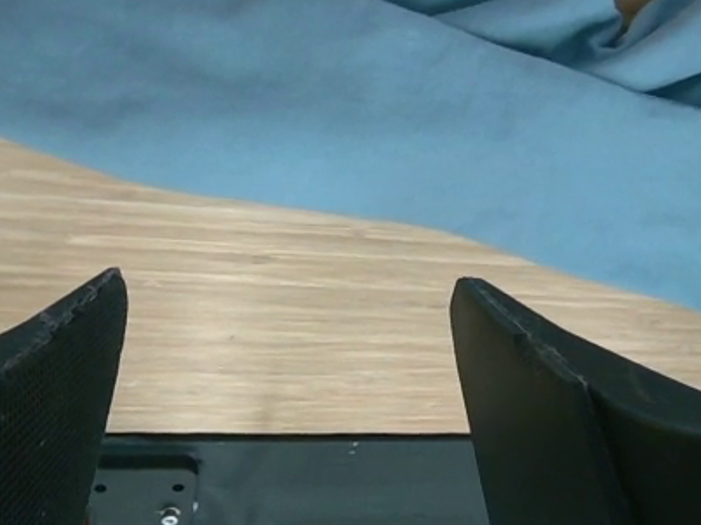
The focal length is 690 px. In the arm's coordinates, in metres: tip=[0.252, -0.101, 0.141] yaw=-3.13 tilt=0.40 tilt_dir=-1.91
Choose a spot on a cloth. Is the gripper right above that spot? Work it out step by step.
Cloth: at (360, 65)
Going straight down, the gripper lands at: (255, 114)
Offset right in the picture ≈ 0.036 m
Offset up in the picture ≈ 0.017 m
Picture right, in the arm's axes = (cos(yaw), sin(yaw)) = (cos(-3.13), sin(-3.13)) = (-1.000, -0.012)
Picture up, in the arm's axes = (-sin(yaw), cos(yaw)) = (0.012, -1.000)
Move = offset right · picture right + offset up · picture up = 0.036 · (-1.000, -0.012) + 0.017 · (0.012, -1.000) = (-0.036, -0.017) m
Target = tip + move = (0.252, -0.101) + (-0.036, -0.017) = (0.216, -0.118) m
Distance to move = √((-0.036)² + (-0.017)²) = 0.040 m
Lined up (within 0.02 m)? 0.040 ≥ 0.02, so no
